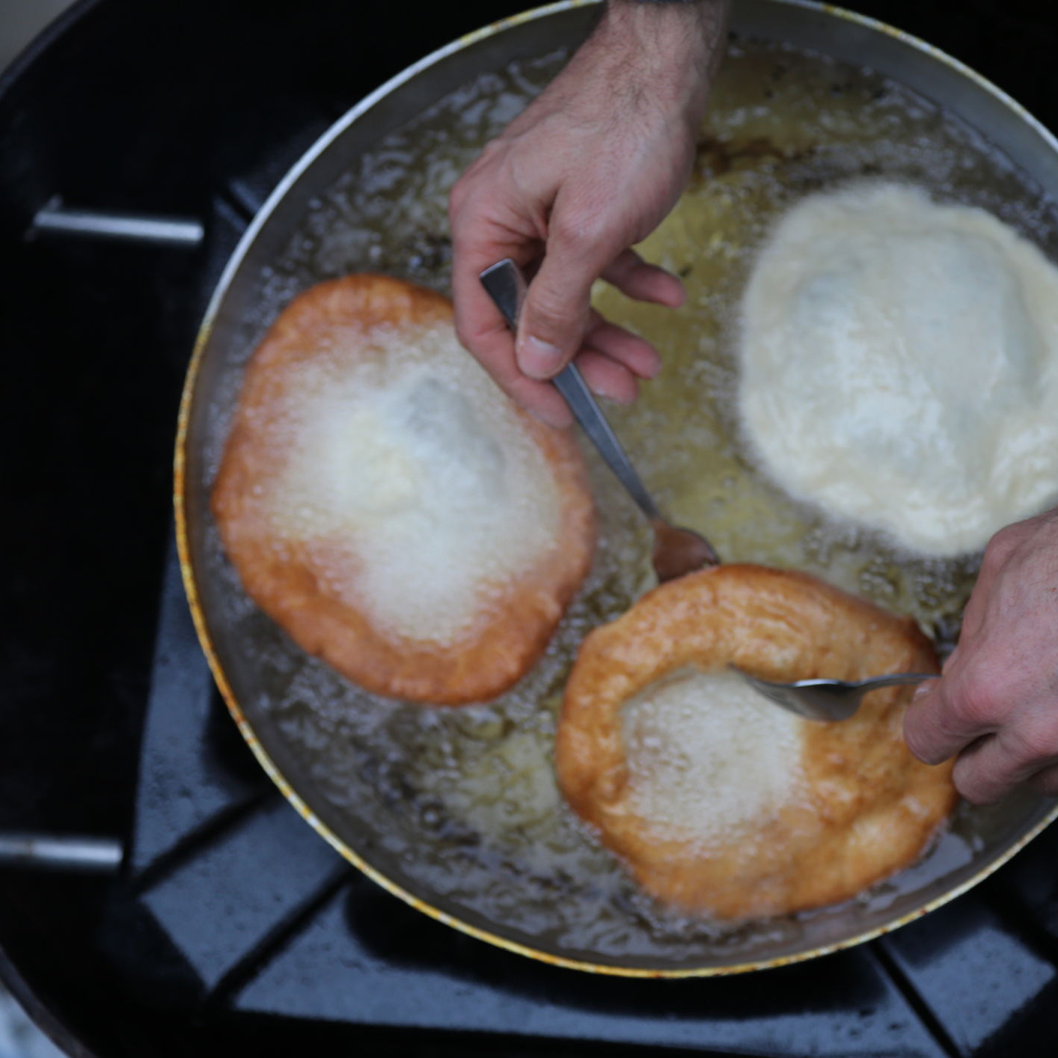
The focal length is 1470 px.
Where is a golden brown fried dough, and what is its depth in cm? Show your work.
Pixel: (399, 497)
Edges: (291, 303), (507, 687)
Span in pixels = √((507 − 291)² + (687 − 303)²) = 441 px
Actual span ≈ 18.3 cm
Distance = focal length × actual span ÷ span in pixels = 1470 × 18.3 ÷ 441 = 61.0 cm
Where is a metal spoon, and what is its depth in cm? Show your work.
Pixel: (599, 432)
Edges: (491, 267), (691, 572)
Span in pixels = √((691 − 491)² + (572 − 267)²) = 365 px
Actual span ≈ 14.9 cm
Distance = focal length × actual span ÷ span in pixels = 1470 × 14.9 ÷ 365 = 60.0 cm
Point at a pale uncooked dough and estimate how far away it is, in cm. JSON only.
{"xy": [919, 368], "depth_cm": 61.0}
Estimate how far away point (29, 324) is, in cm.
64.0
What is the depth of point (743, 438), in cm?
62.9
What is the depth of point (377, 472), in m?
0.61
